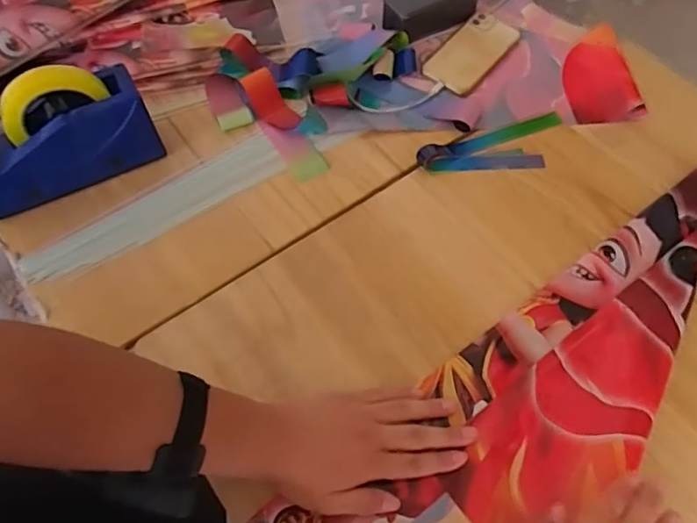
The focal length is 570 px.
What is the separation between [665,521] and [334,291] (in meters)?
0.349

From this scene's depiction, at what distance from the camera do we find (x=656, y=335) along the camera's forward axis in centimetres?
55.7

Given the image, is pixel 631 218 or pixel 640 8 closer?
pixel 631 218

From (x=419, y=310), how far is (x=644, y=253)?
0.827ft

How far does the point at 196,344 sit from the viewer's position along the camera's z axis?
0.566 metres

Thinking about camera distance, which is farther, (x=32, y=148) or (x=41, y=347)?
(x=32, y=148)

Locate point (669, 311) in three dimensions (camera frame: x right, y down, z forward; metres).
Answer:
(0.321, 0.050, 0.569)

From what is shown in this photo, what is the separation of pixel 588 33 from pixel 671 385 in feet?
1.644

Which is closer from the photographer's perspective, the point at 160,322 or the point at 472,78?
the point at 160,322

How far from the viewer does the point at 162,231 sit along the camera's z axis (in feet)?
2.085

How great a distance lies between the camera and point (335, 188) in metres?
0.663

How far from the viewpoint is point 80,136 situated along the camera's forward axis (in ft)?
1.990

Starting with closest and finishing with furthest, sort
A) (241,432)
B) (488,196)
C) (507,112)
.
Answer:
1. (241,432)
2. (488,196)
3. (507,112)

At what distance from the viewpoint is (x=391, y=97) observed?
747 mm

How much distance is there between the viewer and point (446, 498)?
1.644 feet

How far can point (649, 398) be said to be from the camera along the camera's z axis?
51.8 centimetres

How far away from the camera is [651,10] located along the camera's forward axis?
1547 millimetres

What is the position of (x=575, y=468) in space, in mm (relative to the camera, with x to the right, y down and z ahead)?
(199, 181, 499)

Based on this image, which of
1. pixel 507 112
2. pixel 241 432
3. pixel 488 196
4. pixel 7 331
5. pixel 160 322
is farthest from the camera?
pixel 507 112

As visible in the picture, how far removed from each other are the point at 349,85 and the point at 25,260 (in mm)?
436

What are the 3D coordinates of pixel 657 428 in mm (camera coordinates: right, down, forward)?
(285, 155, 526)

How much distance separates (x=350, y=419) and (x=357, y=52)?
48.6 centimetres

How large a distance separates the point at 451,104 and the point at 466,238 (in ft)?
0.661
